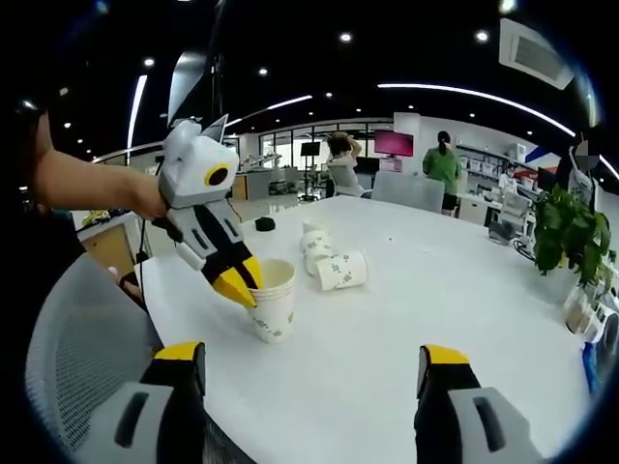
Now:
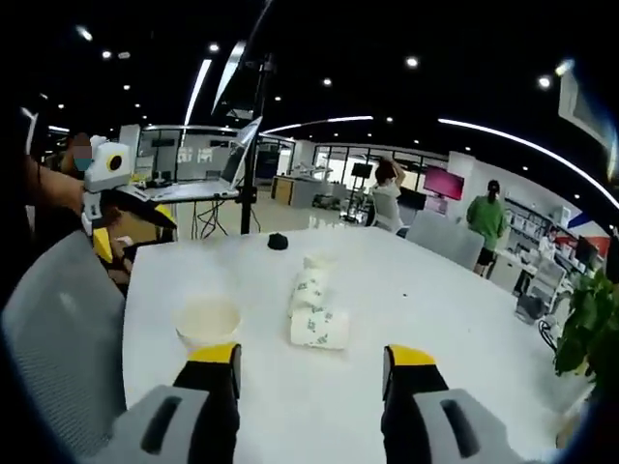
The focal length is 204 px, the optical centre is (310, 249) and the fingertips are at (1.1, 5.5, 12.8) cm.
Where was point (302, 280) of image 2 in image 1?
[308, 242]
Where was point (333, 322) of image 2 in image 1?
[351, 261]
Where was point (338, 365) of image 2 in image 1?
[364, 299]
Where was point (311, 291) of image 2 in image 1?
[322, 246]
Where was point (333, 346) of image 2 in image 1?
[356, 282]
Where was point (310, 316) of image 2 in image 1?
[332, 261]
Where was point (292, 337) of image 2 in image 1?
[323, 284]
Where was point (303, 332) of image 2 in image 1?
[330, 276]
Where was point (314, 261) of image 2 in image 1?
[312, 225]
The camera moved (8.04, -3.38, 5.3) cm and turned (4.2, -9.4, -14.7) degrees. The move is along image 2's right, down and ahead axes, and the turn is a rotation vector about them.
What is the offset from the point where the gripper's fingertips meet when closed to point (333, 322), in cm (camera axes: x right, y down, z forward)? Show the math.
Match in image 1: (351, 261)
Lens distortion: small
Without the rotation = (351, 261) rotated by (-4.2, 9.4, 14.7) degrees = (381, 292)
Shift in x = 381 - 333 = 48 px
Pixels from centre = 381 - 310 = 71 px
Depth = (focal length · move right - pixels from centre · move ahead) / shift = (204 · 8.04 - 71 · 5.3) / 48 = (1640.16 - 376.3) / 48 = 1263.86 / 48 = 26.3 cm
Right of the camera ≈ 3.1 cm
Down from the camera ≈ 10.0 cm
From the fingertips = (right, down, depth) - fingertips = (3.1, 10.0, 26.3) - (1.1, 5.5, 12.8) = (2.0, 4.5, 13.5) cm
Between the fingers? no
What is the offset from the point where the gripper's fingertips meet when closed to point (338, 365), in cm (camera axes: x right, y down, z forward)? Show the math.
Match in image 1: (364, 299)
Lens distortion: significant, but it mostly cancels in the depth
Without the rotation = (364, 299) rotated by (-4.2, 9.4, 14.7) degrees = (385, 336)
Shift in x = 385 - 338 = 47 px
Pixels from centre = 385 - 310 = 75 px
Depth = (focal length · move right - pixels from centre · move ahead) / shift = (204 · 8.04 - 75 · 5.3) / 47 = (1640.16 - 397.5) / 47 = 1242.66 / 47 = 26.4 cm
Right of the camera ≈ 4.1 cm
Down from the camera ≈ 17.3 cm
From the fingertips = (right, down, depth) - fingertips = (4.1, 17.3, 26.4) - (1.1, 5.5, 12.8) = (3.0, 11.8, 13.6) cm
Between the fingers? no
